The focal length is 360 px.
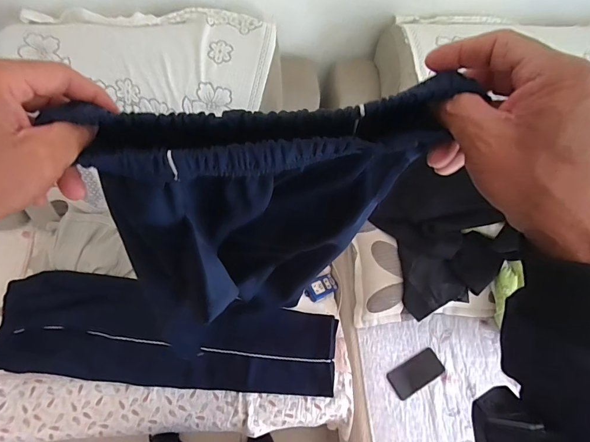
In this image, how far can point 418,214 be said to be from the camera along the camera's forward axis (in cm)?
100.8

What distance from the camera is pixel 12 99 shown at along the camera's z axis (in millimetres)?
181

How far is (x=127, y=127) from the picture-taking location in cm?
21.8

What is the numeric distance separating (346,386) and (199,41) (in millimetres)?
955

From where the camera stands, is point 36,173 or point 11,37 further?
point 11,37

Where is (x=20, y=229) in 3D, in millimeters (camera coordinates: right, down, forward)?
(-829, 26, 1044)

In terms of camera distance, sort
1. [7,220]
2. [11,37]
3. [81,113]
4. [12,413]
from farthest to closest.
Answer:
1. [7,220]
2. [12,413]
3. [11,37]
4. [81,113]

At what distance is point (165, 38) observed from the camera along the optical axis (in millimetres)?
846

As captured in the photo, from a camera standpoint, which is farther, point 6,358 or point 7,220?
point 7,220

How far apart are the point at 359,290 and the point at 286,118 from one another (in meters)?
0.862

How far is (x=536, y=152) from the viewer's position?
0.635ft

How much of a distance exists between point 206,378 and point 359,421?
0.415 m

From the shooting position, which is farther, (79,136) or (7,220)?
(7,220)

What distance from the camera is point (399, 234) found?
1032mm

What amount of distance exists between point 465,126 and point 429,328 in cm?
95.9

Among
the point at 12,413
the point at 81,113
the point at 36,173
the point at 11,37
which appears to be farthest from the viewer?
the point at 12,413

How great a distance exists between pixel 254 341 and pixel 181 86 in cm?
67.5

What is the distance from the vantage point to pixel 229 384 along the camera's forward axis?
0.949 meters

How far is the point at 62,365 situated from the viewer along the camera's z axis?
906 millimetres

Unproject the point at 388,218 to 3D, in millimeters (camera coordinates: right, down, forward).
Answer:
(261, -7, 1036)

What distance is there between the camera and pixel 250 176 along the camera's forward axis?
25.7 centimetres

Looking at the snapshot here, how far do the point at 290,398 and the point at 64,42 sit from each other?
41.01 inches

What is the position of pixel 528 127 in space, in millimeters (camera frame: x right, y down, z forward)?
(122, -49, 198)
